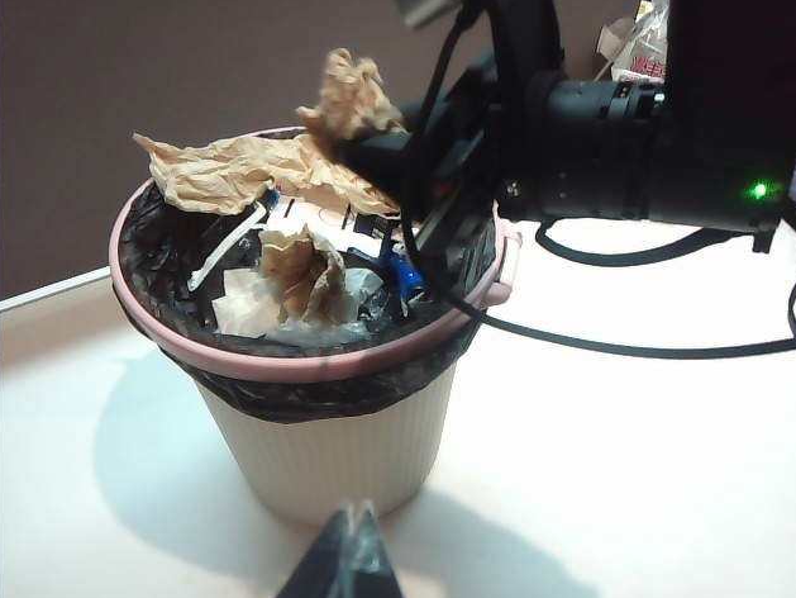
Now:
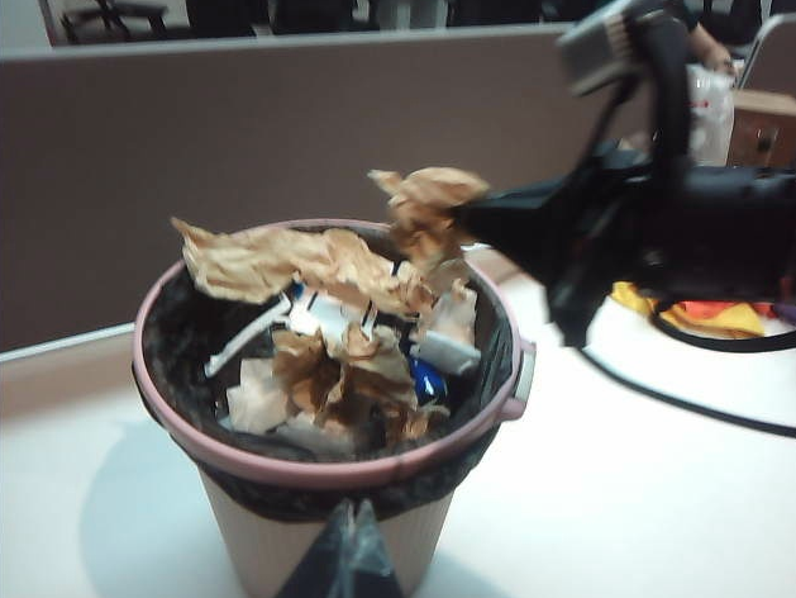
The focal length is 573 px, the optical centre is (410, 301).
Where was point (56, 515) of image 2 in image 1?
[69, 449]
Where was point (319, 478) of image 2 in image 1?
[309, 370]
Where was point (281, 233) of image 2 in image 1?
[250, 142]
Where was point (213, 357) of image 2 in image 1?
[195, 273]
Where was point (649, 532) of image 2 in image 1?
[647, 414]
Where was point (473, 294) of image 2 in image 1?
hidden
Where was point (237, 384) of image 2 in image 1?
[222, 295]
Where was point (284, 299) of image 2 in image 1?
[259, 208]
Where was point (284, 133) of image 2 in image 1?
[246, 46]
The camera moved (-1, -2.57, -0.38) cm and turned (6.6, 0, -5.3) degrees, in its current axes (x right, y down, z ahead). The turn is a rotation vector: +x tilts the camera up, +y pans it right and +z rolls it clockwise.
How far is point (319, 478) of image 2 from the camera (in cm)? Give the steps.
Same point in image 1: (309, 370)
Lens distortion: small
With the camera's turn undone = (309, 370) rotated by (-6.6, 0, 5.3) degrees = (298, 428)
Disparity in y = 428 - 478 = -50 px
Pixels from centre = 428 - 301 = 127 px
Depth = (focal length · move down - pixels from centre · move ahead) / disparity = (573 · (-2.57) - 127 · (-0.38)) / (-50) = (-1472.61 - (-48.26)) / (-50) = -1424.35 / (-50) = 28.5 cm
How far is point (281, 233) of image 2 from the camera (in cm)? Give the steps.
Same point in image 1: (250, 142)
Lens distortion: small
With the camera's turn undone = (250, 142) rotated by (-6.6, 0, 5.3) degrees = (266, 198)
Disparity in y = 198 - 233 = -35 px
Pixels from centre = 198 - 301 = -103 px
Depth = (focal length · move down - pixels from centre · move ahead) / disparity = (573 · (-2.57) - (-103) · (-0.38)) / (-35) = (-1472.61 - 39.14) / (-35) = -1511.75 / (-35) = 43.2 cm
